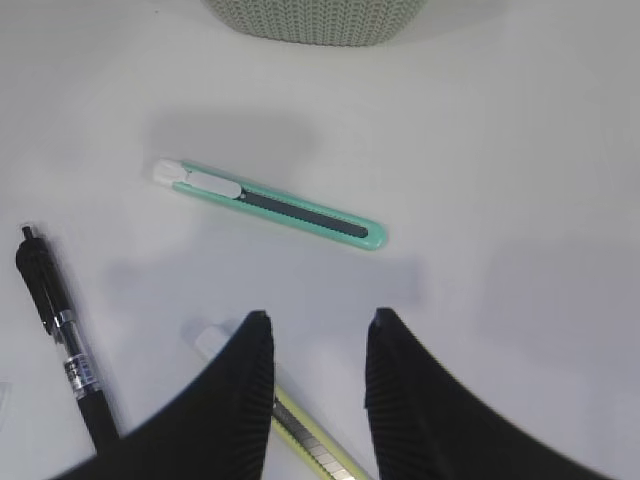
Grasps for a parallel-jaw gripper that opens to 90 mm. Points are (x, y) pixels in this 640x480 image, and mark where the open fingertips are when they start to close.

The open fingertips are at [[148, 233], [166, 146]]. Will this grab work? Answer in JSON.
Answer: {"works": false, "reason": "off_balance"}

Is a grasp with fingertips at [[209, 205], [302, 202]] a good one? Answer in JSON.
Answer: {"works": false, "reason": "too_narrow"}

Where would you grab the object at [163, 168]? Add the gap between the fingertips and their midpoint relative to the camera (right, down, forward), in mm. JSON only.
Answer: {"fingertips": [[257, 238], [281, 175]], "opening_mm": 38, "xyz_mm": [-28, -8, 266]}

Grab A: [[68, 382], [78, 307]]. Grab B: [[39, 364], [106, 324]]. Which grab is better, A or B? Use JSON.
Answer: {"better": "B", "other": "too_narrow"}

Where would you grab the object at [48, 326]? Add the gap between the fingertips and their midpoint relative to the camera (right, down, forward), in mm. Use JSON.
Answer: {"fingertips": [[31, 348], [100, 312]], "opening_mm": 36, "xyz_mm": [-128, 55, 247]}

